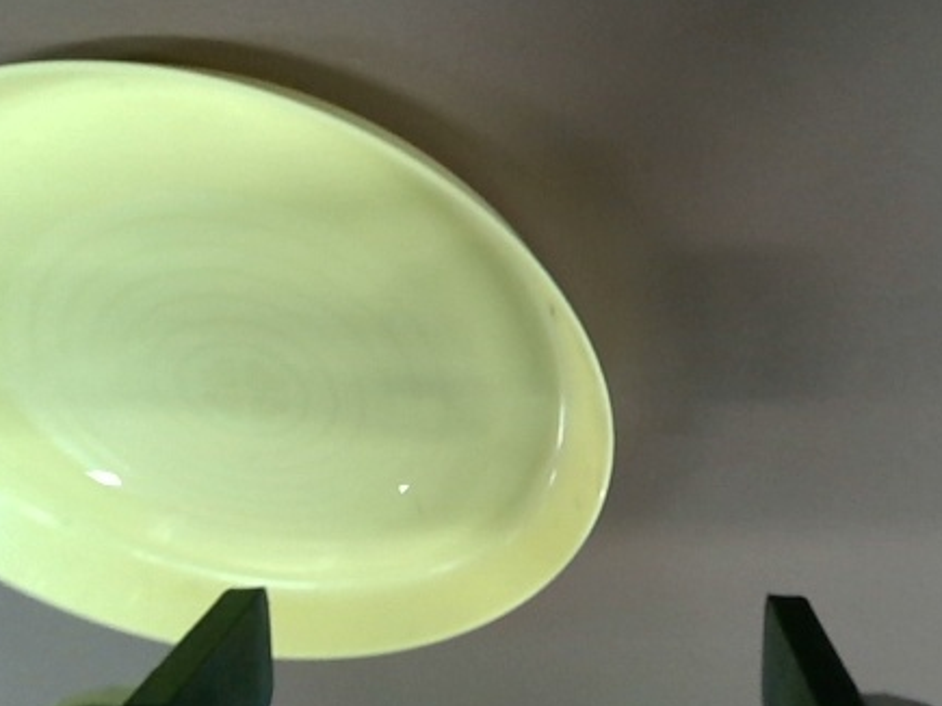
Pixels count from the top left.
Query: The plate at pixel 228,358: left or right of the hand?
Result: left
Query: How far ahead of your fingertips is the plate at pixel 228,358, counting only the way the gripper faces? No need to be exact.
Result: 45mm
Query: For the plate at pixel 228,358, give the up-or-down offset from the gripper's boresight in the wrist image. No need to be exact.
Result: up by 42mm
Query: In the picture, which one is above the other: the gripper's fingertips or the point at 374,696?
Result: the gripper's fingertips
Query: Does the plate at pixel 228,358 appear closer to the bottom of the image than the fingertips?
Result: no
